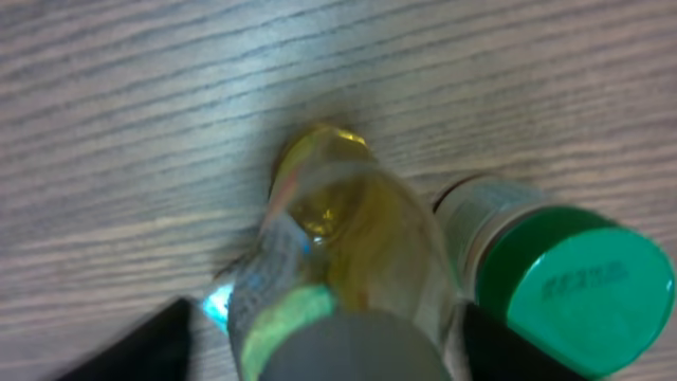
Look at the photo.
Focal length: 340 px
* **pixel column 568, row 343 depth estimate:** 13 cm
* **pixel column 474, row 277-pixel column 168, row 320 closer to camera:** pixel column 168, row 320
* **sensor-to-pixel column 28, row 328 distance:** 20 cm
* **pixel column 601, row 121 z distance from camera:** 19 cm
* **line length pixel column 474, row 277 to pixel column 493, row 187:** 5 cm
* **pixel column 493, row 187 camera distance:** 17 cm
